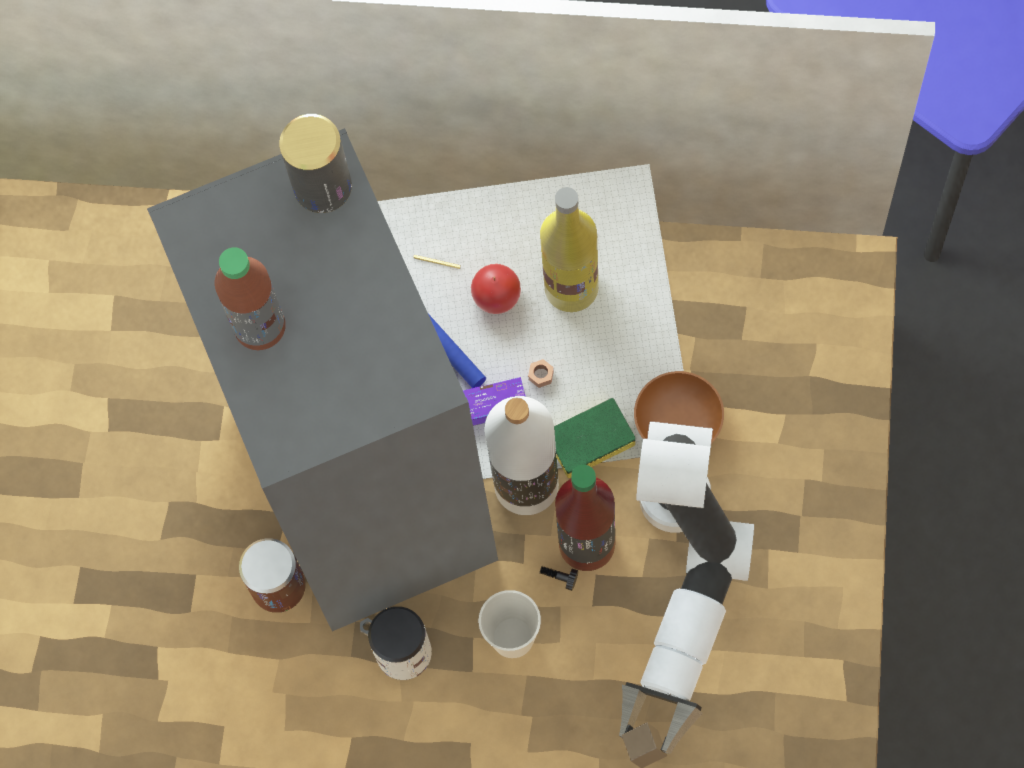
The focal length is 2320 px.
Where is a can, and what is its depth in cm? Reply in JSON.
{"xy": [316, 163], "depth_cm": 249.0}
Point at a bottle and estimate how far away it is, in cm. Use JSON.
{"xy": [585, 520], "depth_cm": 292.0}
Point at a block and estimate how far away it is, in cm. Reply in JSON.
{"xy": [643, 745], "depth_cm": 288.8}
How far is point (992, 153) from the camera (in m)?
4.090
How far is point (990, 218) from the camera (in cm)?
404.8
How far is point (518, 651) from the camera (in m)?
3.007
